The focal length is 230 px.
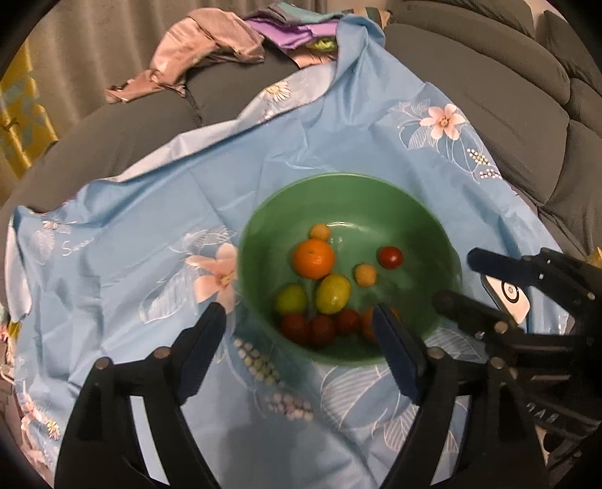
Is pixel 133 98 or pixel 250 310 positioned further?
pixel 133 98

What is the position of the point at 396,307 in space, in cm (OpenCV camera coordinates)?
(10.4, 6.8, 23.4)

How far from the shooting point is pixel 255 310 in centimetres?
17.3

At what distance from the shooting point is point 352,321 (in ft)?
0.70

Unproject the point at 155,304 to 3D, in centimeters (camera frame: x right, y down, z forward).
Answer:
(-17.1, 6.8, 22.4)

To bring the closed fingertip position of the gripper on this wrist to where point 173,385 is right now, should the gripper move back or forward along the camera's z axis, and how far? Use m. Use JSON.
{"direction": "back", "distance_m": 0.073}

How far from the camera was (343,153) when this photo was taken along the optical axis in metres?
0.42

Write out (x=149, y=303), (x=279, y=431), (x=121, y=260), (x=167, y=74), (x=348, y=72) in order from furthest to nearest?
(x=348, y=72) → (x=167, y=74) → (x=121, y=260) → (x=149, y=303) → (x=279, y=431)

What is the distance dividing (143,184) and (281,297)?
381mm

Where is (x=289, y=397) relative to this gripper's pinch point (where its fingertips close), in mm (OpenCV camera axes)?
(-11, 95, 37)

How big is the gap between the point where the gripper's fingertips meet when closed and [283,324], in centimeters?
8.1

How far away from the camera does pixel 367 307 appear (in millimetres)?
239

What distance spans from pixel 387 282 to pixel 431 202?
191mm

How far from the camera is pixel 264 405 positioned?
18.1 centimetres

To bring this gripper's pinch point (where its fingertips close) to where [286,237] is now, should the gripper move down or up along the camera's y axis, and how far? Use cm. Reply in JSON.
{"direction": "up", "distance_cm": 4.5}

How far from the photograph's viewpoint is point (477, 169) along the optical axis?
0.37 metres

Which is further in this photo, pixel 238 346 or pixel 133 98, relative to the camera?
pixel 133 98

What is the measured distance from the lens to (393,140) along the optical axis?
447 millimetres

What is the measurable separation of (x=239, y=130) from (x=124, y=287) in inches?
14.36

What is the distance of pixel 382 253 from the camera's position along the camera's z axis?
0.26 metres

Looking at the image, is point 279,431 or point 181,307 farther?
point 181,307

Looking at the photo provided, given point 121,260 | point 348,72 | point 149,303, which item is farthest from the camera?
point 348,72

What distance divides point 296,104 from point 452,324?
0.49 metres

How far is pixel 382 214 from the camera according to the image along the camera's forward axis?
273 mm

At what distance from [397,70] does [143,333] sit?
0.75 metres

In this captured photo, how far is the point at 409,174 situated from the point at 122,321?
0.49 metres

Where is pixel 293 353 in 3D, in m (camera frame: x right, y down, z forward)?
(-0.008, 0.109, 0.217)
